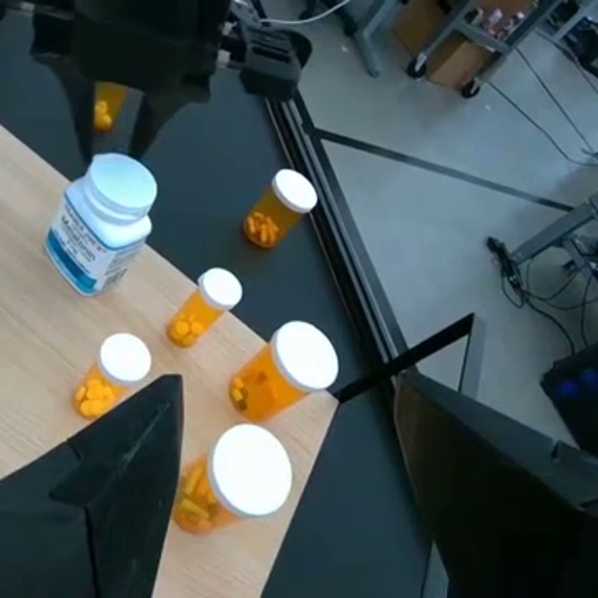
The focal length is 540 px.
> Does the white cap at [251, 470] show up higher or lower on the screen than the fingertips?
Lower
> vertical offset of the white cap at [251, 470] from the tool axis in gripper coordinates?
Down: 11.4 centimeters
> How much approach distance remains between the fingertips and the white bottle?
19.6 centimeters
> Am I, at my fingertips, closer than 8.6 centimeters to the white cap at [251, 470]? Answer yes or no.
No
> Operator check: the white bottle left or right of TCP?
Left
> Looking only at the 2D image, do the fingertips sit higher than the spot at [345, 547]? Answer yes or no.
Yes
